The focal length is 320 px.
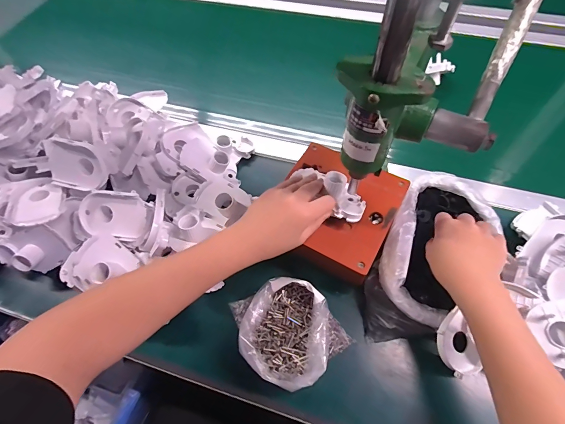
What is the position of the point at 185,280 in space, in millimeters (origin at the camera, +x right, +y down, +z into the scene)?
(-98, 69, 327)

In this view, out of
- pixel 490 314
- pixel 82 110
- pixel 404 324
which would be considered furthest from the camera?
pixel 82 110

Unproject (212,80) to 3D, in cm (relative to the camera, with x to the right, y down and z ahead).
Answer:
(-29.0, -54.7, 134.2)

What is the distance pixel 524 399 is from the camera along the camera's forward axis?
0.279m

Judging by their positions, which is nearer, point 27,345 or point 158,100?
point 27,345

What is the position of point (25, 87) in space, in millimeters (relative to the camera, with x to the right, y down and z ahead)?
(-418, -203, 526)

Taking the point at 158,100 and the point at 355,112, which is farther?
the point at 158,100

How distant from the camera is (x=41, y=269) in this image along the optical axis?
45.2 cm

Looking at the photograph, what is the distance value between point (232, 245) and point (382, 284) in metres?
0.187

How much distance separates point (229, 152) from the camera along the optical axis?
527 millimetres

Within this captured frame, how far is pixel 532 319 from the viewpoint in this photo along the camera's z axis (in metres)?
0.337

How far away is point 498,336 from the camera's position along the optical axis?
0.305 meters

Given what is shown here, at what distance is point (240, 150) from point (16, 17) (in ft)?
2.531

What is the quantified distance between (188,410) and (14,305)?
1.010ft

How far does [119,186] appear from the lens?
0.489 m

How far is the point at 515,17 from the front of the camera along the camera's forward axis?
265 millimetres

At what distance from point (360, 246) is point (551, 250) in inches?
9.06

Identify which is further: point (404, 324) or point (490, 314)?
point (404, 324)

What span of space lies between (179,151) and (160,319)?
0.263 m

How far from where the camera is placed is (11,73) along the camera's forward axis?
53.5 cm

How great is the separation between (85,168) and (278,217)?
286 mm

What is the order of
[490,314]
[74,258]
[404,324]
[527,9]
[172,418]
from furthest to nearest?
[172,418], [74,258], [404,324], [490,314], [527,9]

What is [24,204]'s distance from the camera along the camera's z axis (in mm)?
433
